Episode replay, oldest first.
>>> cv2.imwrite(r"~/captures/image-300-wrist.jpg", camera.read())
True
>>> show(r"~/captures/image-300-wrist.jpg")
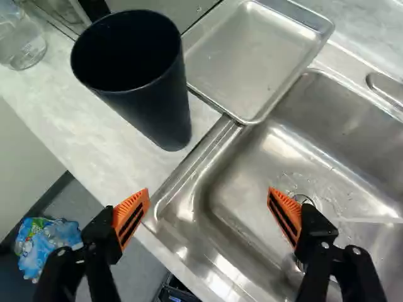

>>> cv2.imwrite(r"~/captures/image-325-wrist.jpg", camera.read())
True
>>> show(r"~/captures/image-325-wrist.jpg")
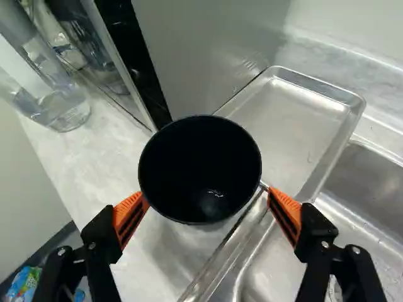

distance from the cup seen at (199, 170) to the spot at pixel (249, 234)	13 cm
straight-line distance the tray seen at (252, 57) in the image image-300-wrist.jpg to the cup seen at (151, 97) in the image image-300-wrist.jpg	30 cm
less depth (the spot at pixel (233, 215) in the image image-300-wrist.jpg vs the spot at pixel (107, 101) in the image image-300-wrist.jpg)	The spot at pixel (107, 101) in the image image-300-wrist.jpg
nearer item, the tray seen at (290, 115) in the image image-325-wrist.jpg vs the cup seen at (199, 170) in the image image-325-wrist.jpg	The cup
